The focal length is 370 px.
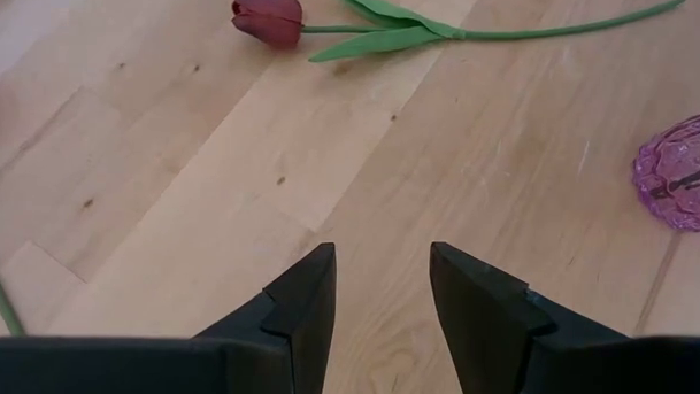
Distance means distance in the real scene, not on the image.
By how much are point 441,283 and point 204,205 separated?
179 mm

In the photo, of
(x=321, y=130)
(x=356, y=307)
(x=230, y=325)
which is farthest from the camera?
(x=321, y=130)

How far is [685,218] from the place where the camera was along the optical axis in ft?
0.761

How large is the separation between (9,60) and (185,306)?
0.216 meters

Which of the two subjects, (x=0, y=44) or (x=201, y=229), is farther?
(x=0, y=44)

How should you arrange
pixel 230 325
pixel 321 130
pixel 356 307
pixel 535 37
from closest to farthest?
pixel 230 325 → pixel 356 307 → pixel 321 130 → pixel 535 37

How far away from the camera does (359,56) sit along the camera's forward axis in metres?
0.267

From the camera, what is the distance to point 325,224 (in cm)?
23.2

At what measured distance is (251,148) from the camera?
0.803 feet

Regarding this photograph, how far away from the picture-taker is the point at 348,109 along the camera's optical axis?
25.6 cm

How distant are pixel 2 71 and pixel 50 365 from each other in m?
0.319

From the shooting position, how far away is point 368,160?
24.6cm

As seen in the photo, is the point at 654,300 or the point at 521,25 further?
the point at 521,25

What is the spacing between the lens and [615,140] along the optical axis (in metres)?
0.256

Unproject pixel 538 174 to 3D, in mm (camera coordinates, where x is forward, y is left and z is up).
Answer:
(247, -125, 15)

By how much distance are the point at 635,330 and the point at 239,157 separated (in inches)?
10.45

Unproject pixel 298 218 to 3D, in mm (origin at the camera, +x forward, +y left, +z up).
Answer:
(233, 32, -14)

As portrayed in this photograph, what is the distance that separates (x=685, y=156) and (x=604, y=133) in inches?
1.85

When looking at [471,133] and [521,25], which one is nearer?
[471,133]

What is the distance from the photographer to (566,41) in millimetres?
278

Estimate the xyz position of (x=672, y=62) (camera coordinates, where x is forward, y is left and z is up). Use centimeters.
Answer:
(27.6, -23.9, 10.0)

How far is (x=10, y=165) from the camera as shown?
0.771ft

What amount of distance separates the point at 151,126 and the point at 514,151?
0.244 m
